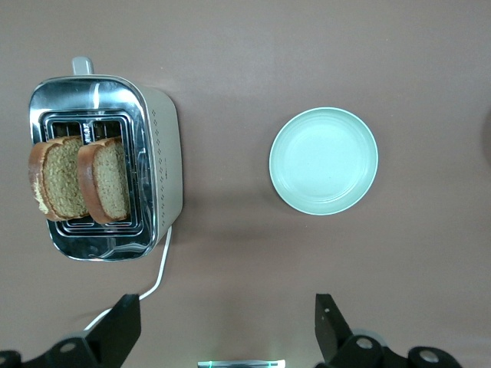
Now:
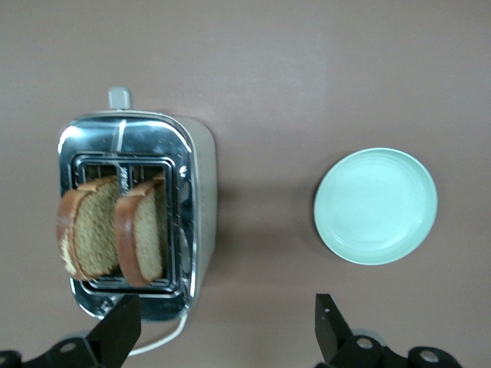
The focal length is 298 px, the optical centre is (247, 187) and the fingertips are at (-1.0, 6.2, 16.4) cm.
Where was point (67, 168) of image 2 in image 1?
[37, 126]
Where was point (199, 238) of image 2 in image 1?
[157, 183]
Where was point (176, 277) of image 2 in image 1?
[138, 219]
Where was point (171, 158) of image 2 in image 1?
[126, 113]
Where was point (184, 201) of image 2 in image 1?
[140, 150]
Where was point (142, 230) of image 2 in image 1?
[103, 173]
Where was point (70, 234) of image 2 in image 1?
[40, 176]
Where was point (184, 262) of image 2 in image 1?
[145, 205]
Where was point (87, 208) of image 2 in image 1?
[54, 157]
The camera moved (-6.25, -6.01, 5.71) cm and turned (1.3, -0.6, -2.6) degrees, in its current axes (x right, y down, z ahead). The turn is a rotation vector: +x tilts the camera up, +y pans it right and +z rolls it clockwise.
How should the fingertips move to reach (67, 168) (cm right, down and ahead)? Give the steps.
In image 1: (37, 126)
Lens distortion: small
Without the rotation = (37, 126) rotated by (-1.3, 0.6, 2.6) degrees = (45, 124)
Shift in y = 124 − 168 = -44 px
Pixels from centre = 124 − 187 = -63 px
Depth = (focal length × move down − pixels from centre × move ahead) ÷ shift = (298 × (-6.01) − (-63) × 5.71) ÷ (-44) = (-1790.98 − (-359.73)) ÷ (-44) = -1431.25 ÷ (-44) = 32.5 cm
Right of the camera ≈ -19.9 cm
Down from the camera ≈ -2.1 cm
From the fingertips = (right, down, depth) − fingertips = (-19.9, -2.1, 32.5) − (-1.0, 6.2, 16.4) = (-18.9, -8.3, 16.1) cm
If I closed now, would that point be between the fingertips? no
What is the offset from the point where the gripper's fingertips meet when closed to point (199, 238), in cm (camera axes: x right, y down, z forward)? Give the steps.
In image 1: (157, 183)
Lens distortion: small
Without the rotation = (157, 183) rotated by (-1.3, 0.6, 2.6) degrees = (161, 186)
Shift in y = 186 − 238 = -52 px
Pixels from centre = 186 − 187 = -1 px
Depth = (focal length × move down − pixels from centre × move ahead) ÷ shift = (298 × (-6.01) − (-1) × 5.71) ÷ (-52) = (-1790.98 − (-5.71)) ÷ (-52) = -1785.27 ÷ (-52) = 34.3 cm
Right of the camera = (x − centre x) × depth ÷ focal length = (199 − 247) × 34.3 ÷ 298 = -5.5 cm
Down from the camera = (y − centre y) × depth ÷ focal length = (238 − 187) × 34.3 ÷ 298 = 5.9 cm
From the fingertips = (right, down, depth) − fingertips = (-5.5, 5.9, 34.3) − (-1.0, 6.2, 16.4) = (-4.5, -0.3, 17.9) cm
If I closed now, would that point be between the fingertips? no
